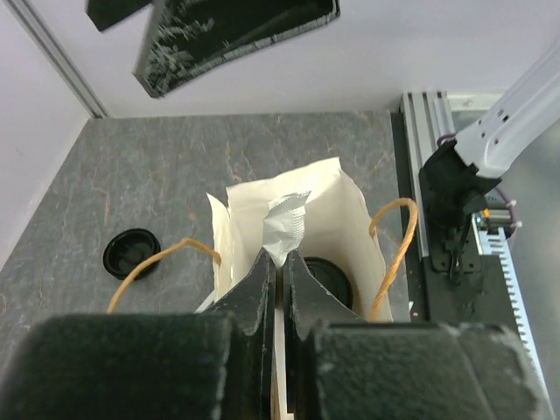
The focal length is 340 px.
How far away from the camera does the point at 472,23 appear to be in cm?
60.1

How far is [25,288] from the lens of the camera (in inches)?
23.01

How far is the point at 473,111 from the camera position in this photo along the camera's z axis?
69.2cm

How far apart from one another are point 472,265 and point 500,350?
0.55 metres

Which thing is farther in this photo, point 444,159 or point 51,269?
point 51,269

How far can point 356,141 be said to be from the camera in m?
0.68

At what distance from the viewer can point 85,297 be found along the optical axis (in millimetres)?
562

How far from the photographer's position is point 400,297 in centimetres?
50.3

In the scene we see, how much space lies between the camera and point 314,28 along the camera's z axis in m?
0.14

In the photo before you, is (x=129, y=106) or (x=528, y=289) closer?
(x=528, y=289)

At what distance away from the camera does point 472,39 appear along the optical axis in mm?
627

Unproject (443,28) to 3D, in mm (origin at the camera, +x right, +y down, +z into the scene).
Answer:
(286, -331, 613)

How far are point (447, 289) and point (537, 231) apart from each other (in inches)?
7.21

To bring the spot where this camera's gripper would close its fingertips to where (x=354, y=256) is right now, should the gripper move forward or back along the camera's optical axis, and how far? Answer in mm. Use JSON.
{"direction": "forward", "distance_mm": 215}

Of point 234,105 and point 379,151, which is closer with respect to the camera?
point 379,151

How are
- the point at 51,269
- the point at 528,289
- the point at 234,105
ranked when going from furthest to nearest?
the point at 234,105
the point at 51,269
the point at 528,289

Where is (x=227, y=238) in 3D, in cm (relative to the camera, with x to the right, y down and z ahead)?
(-5.1, 2.4, 30.0)

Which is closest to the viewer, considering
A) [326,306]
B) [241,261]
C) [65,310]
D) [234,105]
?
[326,306]

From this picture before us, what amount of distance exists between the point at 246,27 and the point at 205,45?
0.02 m

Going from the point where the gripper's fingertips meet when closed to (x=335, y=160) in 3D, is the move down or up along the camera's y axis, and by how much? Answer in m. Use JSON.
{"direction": "up", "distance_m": 0.066}

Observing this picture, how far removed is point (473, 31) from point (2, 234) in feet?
3.08

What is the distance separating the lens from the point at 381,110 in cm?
71.6

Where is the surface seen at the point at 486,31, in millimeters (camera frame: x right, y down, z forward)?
(364, -325, 611)

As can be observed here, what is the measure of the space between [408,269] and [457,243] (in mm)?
83

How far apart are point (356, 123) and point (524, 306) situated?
17.01 inches

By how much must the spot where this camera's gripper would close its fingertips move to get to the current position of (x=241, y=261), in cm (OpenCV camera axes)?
(-4.2, 3.2, 20.0)

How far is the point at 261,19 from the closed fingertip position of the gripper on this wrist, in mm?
95
